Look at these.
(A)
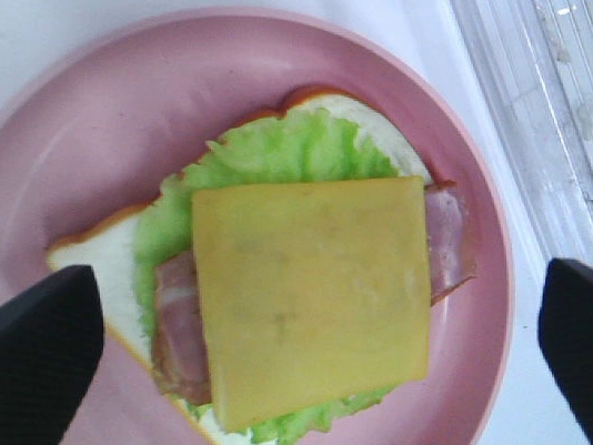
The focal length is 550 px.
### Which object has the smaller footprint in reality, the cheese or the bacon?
the bacon

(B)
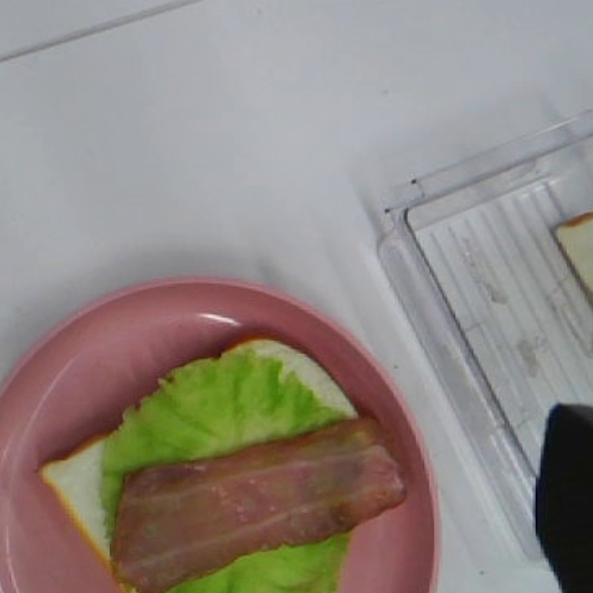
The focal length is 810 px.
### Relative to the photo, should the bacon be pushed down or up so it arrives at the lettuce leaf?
up

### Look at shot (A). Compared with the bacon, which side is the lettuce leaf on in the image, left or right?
right

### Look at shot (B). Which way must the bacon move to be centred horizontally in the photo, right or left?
right

